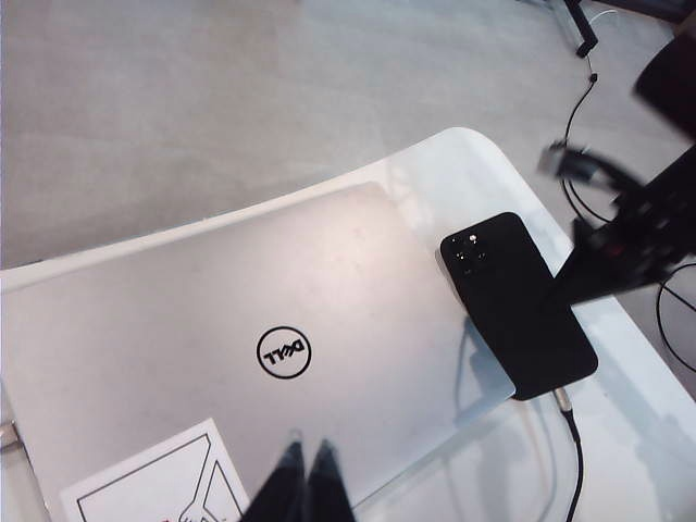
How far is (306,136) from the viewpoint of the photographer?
1.43 metres

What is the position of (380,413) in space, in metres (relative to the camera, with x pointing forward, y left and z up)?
(0.361, -0.017, -0.111)

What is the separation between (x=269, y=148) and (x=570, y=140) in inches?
46.03

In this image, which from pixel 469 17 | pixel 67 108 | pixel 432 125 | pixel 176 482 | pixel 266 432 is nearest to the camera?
pixel 176 482

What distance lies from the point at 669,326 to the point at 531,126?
82.2 centimetres

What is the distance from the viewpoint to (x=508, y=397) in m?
0.41

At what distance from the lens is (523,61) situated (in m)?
2.02

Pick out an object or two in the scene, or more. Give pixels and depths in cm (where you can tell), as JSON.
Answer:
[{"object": "cable", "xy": [580, 458]}, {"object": "laptop", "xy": [239, 349], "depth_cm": 35.0}, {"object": "table", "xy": [642, 381], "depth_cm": 48.3}]

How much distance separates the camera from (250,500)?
307mm

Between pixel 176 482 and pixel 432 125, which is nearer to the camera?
pixel 176 482

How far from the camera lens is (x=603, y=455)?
0.43m

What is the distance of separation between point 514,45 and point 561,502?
6.752 ft

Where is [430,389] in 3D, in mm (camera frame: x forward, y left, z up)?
(385, -57, -99)

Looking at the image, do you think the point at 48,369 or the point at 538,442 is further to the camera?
the point at 538,442

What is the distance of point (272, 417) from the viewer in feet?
1.10

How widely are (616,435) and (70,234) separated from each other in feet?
3.54

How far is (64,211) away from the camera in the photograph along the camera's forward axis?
1.09 m

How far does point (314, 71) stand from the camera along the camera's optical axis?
62.23 inches
